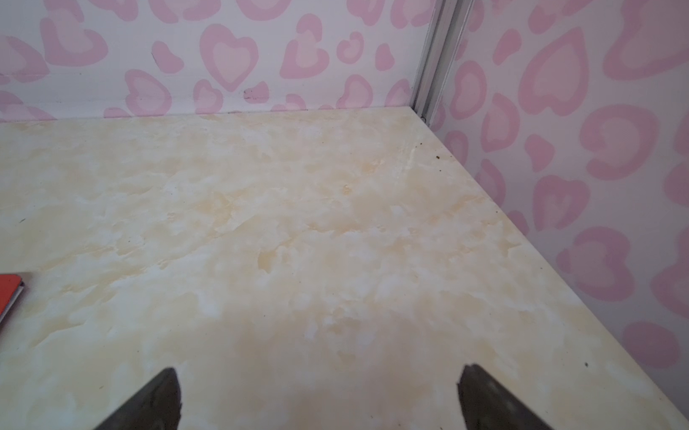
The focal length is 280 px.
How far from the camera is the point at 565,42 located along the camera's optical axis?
0.956 ft

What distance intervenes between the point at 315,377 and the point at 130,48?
40.9 cm

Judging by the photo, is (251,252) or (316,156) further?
(316,156)

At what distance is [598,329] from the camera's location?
0.23 metres

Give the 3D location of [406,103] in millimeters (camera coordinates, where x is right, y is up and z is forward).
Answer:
(100, 171, 479)

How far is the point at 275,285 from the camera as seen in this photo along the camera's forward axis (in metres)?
0.21

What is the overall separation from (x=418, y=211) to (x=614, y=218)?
0.538 feet

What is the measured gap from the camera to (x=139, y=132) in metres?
0.32

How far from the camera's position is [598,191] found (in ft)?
0.92

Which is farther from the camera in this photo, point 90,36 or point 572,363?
point 90,36

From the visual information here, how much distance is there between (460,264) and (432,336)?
0.07 m

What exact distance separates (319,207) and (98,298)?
0.607 ft

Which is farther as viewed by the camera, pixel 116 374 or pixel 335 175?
pixel 335 175

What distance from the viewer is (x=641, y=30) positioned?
24.3 centimetres

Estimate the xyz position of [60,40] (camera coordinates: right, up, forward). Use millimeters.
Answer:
(-332, 191, 303)

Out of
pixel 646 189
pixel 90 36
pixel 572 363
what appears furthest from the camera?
pixel 90 36

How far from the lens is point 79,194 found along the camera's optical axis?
0.24 meters

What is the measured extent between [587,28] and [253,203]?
1.098 feet

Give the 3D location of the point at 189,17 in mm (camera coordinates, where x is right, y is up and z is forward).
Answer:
(-189, 223, 330)

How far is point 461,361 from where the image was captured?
0.19 m

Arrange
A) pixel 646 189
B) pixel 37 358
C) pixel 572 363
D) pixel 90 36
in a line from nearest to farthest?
pixel 37 358 < pixel 572 363 < pixel 646 189 < pixel 90 36

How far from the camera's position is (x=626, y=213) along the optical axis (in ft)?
0.86
